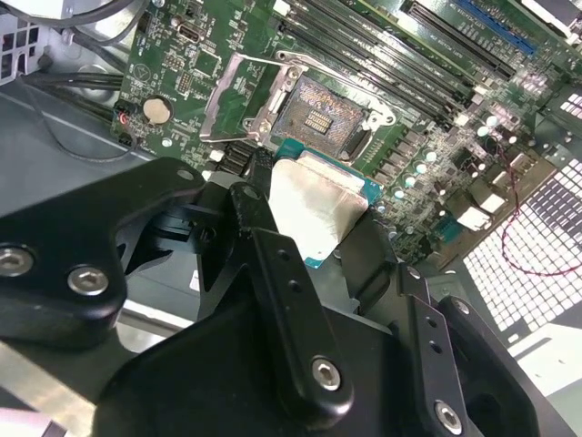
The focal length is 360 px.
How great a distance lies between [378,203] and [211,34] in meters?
0.19

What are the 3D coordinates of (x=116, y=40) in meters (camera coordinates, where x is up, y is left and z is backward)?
(0.129, 0.126, -0.261)

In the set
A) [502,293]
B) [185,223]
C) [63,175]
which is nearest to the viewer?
[185,223]

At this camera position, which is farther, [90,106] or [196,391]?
[90,106]

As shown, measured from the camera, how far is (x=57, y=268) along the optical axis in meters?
0.06

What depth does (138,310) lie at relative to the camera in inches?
7.41

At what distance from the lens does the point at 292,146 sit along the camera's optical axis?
134 mm

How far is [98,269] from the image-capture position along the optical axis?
6.3cm

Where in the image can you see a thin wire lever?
[274,62]

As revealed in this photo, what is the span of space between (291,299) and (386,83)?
230mm

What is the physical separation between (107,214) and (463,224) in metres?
0.29

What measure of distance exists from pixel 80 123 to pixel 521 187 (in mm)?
353

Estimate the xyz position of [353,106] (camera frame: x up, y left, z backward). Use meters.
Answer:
(0.082, -0.048, -0.271)

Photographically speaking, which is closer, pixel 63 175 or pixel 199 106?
pixel 63 175

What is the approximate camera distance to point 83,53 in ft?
0.89

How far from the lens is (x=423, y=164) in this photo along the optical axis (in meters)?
0.29

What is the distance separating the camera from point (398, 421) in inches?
2.70

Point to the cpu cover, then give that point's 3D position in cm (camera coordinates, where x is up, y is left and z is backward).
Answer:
(228, 99), at (8.9, 4.6, -27.3)

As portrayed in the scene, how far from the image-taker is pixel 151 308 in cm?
18.8
